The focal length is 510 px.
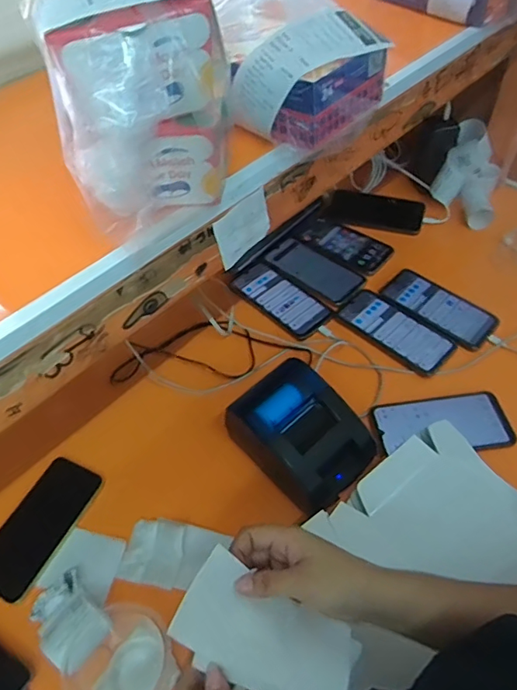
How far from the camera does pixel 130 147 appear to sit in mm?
319

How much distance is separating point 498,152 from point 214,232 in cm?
81.7

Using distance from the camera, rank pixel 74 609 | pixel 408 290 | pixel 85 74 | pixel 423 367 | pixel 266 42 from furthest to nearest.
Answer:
pixel 408 290
pixel 423 367
pixel 74 609
pixel 266 42
pixel 85 74

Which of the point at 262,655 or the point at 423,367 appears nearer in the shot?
the point at 262,655

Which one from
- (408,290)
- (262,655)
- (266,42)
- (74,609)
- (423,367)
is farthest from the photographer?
(408,290)

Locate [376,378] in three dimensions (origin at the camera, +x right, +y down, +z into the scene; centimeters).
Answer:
(16.4, 4.6, 70.0)

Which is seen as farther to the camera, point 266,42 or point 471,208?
point 471,208

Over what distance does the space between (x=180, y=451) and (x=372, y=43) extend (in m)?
0.47

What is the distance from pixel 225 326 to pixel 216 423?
172 mm

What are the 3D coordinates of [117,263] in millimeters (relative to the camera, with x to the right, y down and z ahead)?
(-95, -55, 342)

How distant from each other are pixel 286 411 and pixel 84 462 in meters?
0.27

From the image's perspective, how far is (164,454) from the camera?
2.064ft

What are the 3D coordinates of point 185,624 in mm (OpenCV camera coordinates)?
(-51, 195, 352)

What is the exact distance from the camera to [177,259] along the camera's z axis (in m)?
0.40

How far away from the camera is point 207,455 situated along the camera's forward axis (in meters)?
0.62

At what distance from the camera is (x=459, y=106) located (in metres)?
0.97

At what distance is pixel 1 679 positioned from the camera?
494 mm

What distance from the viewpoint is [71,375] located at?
0.37m

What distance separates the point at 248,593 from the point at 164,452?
0.908ft

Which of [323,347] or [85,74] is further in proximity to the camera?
[323,347]

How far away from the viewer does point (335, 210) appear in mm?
933

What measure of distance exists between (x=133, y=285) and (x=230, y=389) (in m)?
0.34

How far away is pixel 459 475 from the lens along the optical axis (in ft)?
1.82
